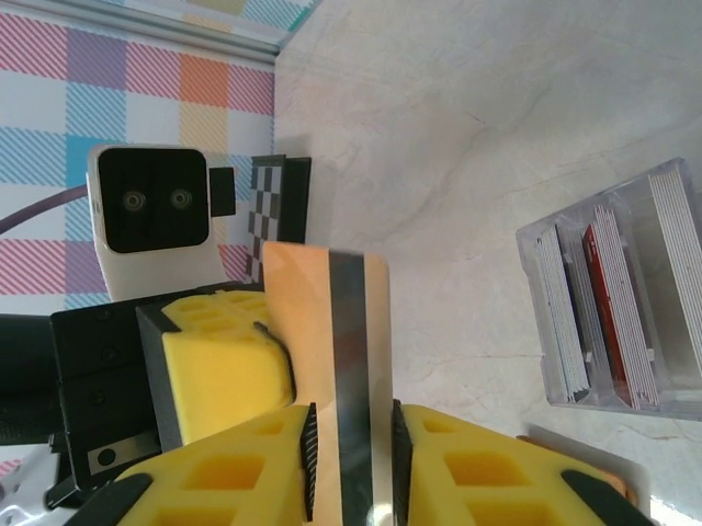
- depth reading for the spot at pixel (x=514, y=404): 32 centimetres
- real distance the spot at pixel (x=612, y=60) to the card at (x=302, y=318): 26 centimetres
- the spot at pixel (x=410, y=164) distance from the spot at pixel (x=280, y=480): 40 centimetres
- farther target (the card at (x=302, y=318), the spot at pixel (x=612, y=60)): The spot at pixel (x=612, y=60)
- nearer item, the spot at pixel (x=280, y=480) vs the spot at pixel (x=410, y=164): The spot at pixel (x=280, y=480)
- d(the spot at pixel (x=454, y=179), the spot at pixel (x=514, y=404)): 19 centimetres
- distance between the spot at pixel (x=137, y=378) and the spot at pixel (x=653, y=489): 27 centimetres
